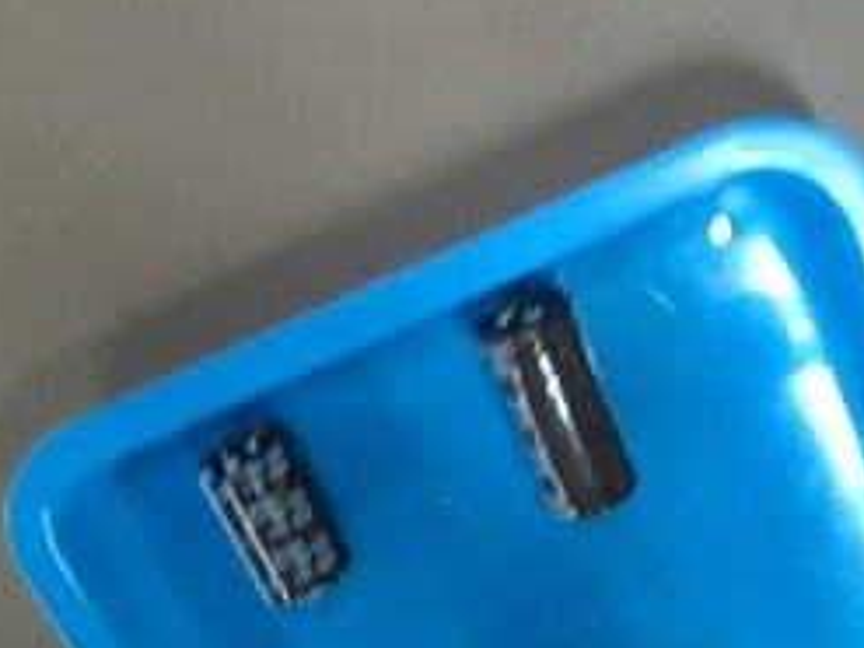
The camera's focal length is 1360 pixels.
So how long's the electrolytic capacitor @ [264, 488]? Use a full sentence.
Measured end to end, the electrolytic capacitor @ [264, 488] is approximately 5.1 cm.
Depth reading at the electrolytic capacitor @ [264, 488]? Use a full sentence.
The electrolytic capacitor @ [264, 488] is at a depth of 38.4 cm.
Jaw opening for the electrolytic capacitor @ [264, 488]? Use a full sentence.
The breadth of the electrolytic capacitor @ [264, 488] is about 2.6 cm.
